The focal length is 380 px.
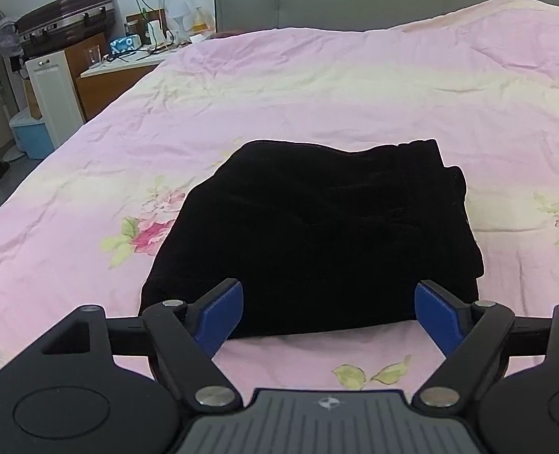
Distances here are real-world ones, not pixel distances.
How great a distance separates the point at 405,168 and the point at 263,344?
24.4 centimetres

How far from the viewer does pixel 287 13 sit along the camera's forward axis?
133.6 centimetres

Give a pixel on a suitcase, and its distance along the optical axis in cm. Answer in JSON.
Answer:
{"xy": [66, 17], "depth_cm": 155.0}

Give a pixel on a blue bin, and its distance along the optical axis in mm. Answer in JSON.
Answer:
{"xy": [33, 134], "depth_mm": 2259}

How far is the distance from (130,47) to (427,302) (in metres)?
2.12

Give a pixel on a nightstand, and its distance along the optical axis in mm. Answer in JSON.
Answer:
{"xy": [122, 78], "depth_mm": 1585}

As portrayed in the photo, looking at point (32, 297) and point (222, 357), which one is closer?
point (222, 357)

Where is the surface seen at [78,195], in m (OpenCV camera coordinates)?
(-0.359, -0.049, 0.598)

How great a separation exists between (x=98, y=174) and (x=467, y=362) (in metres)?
0.70

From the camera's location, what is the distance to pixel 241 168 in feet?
1.44

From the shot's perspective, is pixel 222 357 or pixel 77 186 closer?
pixel 222 357

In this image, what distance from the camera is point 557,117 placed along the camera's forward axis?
23.19 inches

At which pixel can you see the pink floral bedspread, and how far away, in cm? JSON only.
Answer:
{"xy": [429, 99], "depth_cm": 70.8}

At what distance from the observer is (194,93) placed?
0.89 m

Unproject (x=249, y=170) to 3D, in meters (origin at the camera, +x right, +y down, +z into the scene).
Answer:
(-0.036, -0.065, 0.434)

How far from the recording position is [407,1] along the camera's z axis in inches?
45.18

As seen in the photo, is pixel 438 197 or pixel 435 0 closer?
pixel 438 197

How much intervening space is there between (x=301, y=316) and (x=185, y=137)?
49.2 centimetres

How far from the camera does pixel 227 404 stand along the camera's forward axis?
0.205ft

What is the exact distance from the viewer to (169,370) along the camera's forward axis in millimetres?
73

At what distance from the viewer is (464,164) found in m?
0.53
